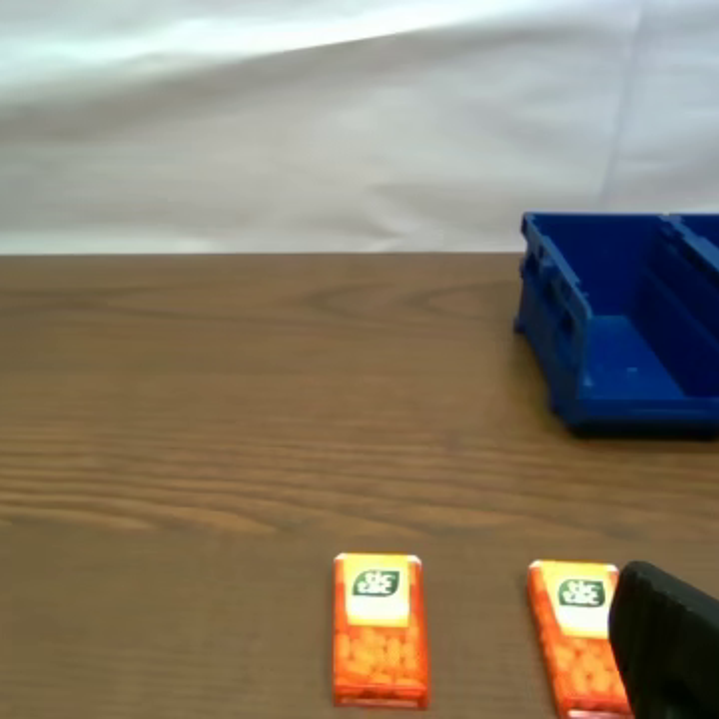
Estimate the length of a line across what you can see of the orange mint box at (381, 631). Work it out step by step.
Real span ≈ 3.6 cm
Edge pixels: (334, 631), (424, 631)
Span in the image = 424 - 334 = 90 px
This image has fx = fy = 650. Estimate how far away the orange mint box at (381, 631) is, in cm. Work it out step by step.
Distance = focal length × real span / span in the image = 650 × 3.6 / 90 = 26.0 cm
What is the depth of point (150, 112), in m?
0.57
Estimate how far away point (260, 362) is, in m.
0.46
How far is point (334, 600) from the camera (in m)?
0.29
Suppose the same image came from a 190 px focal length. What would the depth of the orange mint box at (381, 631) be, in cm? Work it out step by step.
Distance = focal length × real span / span in the image = 190 × 3.6 / 90 = 7.6 cm
